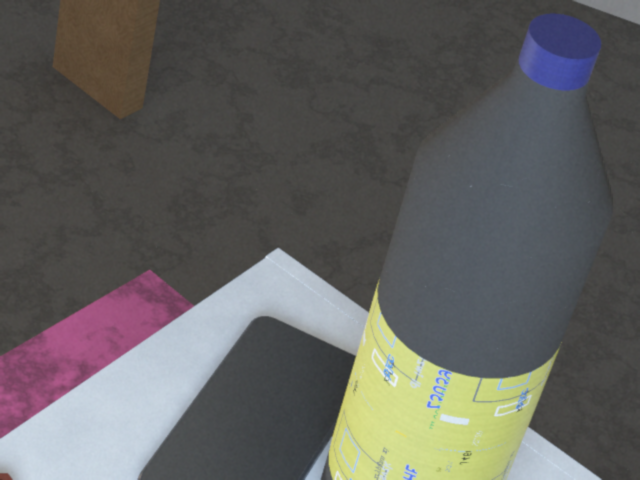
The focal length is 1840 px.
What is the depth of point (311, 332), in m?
1.033
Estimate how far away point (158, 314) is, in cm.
175.0
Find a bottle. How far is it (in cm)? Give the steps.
Location: (481, 274)
Endpoints: (393, 232), (582, 288)
Span in pixels = √((582 − 393)² + (288 − 232)²) = 197 px
Real span ≈ 8.6 cm
Depth = focal length × real span ÷ span in pixels = 1840 × 8.6 ÷ 197 = 80.3 cm
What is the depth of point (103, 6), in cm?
298.6
